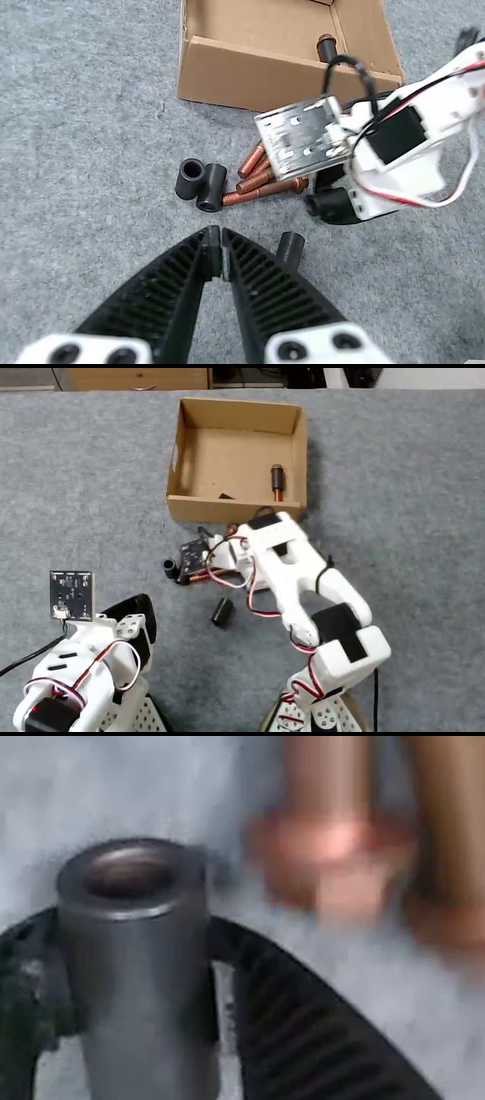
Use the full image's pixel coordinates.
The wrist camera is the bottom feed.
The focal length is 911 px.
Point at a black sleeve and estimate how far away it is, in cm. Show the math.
Position in the image: (139, 1022)
Endpoints: (71, 992), (213, 981)
Size in pixels = √((213 - 71)² + (992 - 981)²) = 142 px
True size ≈ 1.8 cm
Distance from the camera = focal length × true size / size in pixels = 911 × 1.8 / 142 = 11.5 cm
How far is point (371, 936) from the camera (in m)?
0.13
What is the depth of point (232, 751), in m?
0.12
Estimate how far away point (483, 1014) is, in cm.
14.1
